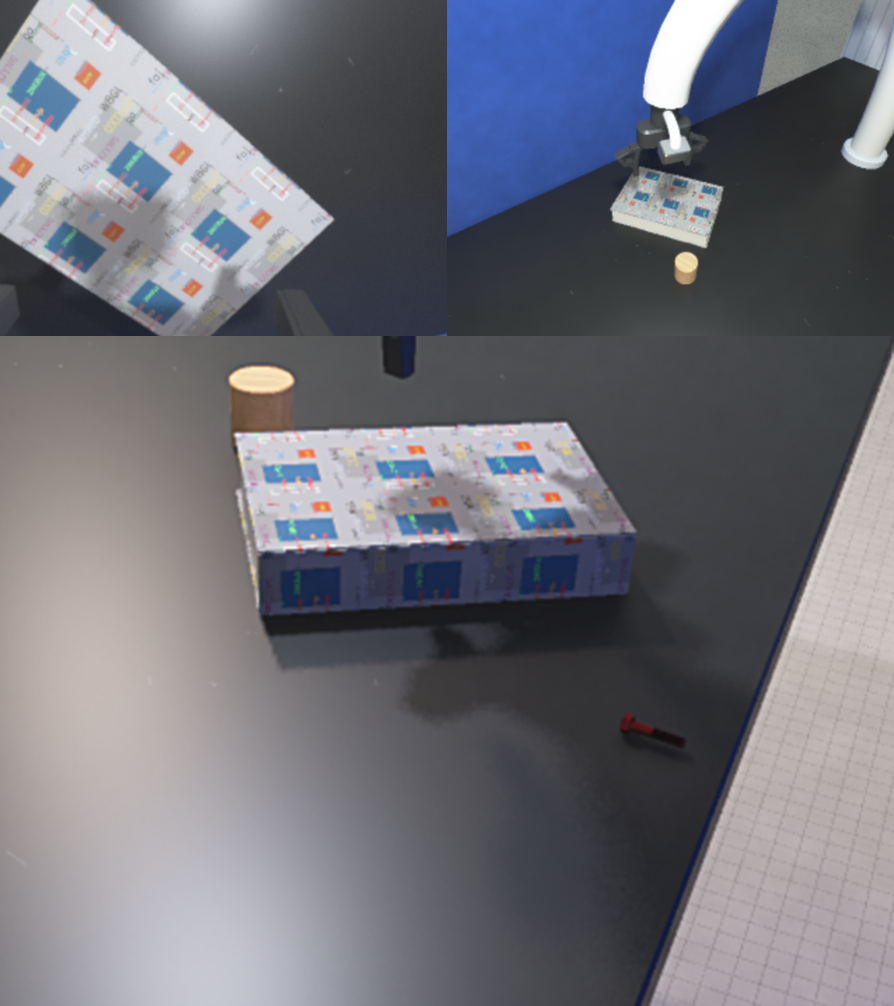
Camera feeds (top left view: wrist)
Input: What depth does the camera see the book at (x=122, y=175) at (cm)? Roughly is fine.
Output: ~16cm.
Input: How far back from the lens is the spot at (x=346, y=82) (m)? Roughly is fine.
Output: ~0.20m.
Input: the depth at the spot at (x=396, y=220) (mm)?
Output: ~228mm.
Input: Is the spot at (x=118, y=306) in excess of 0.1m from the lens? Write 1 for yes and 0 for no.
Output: 1
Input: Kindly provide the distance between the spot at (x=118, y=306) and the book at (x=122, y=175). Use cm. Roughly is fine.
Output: ~8cm.
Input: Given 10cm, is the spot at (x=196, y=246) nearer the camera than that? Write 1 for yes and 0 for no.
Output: 0
